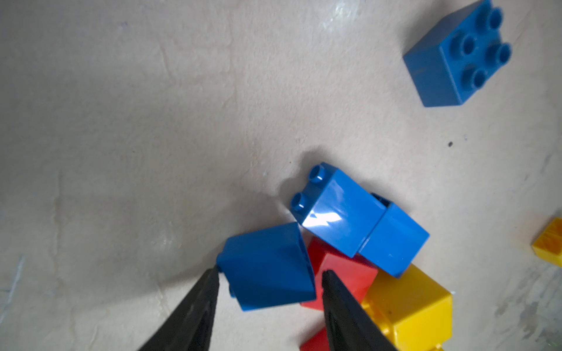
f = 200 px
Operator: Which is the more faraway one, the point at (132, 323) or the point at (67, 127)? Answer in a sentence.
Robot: The point at (132, 323) is the farther one.
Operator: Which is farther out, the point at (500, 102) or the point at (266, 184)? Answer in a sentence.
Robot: The point at (500, 102) sits farther back.
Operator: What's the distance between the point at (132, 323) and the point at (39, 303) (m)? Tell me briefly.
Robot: Somewhere around 0.040 m.
